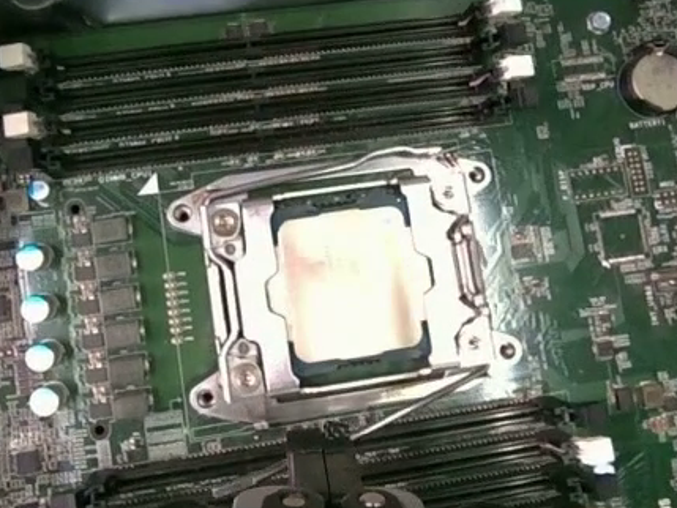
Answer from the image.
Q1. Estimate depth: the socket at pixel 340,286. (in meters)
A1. Maybe 0.19 meters.

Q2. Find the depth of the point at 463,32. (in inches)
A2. 8 inches from the camera.

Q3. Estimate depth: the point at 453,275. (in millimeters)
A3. It's roughly 196 millimeters from the lens.

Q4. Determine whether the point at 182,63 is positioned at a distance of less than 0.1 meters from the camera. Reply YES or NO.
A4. NO

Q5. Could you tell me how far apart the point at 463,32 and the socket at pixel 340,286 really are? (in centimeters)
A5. The distance is about 9 centimeters.

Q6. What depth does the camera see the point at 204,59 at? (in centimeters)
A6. Its depth is about 19 centimeters.

